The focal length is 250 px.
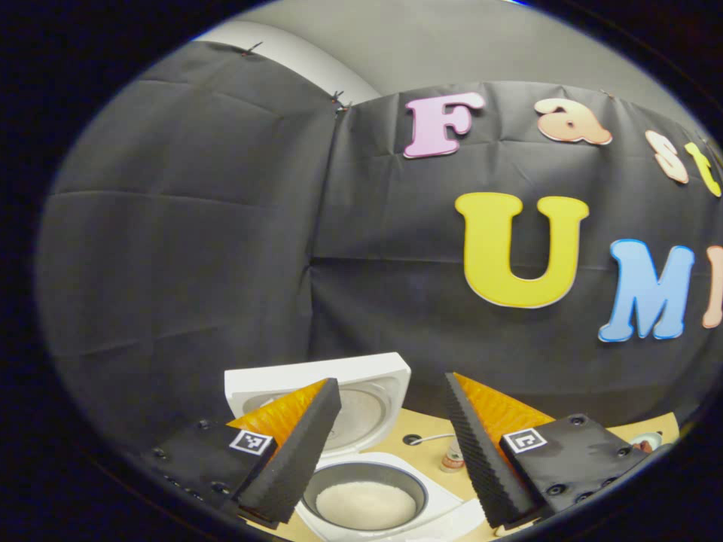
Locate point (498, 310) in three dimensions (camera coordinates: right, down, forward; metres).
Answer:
(0.357, 0.119, 0.551)

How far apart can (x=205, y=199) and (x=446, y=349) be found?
0.858m

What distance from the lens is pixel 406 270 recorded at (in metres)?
0.700

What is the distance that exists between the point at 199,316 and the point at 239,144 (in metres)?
0.607

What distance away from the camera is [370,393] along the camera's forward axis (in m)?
0.306

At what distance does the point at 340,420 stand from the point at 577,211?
742mm

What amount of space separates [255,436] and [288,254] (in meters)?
0.768

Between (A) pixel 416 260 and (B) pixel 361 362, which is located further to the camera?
(A) pixel 416 260

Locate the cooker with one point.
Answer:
(370, 500)

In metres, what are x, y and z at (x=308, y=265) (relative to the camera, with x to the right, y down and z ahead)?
(-0.197, -0.024, 0.872)

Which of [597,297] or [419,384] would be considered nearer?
[597,297]

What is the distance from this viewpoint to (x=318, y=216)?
0.882 meters

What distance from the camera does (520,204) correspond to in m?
0.506

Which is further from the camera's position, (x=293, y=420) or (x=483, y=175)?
(x=483, y=175)

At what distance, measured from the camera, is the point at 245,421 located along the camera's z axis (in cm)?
8.3

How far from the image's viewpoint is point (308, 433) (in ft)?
0.270

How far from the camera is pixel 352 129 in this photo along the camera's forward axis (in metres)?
0.833

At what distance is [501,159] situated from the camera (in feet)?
1.740
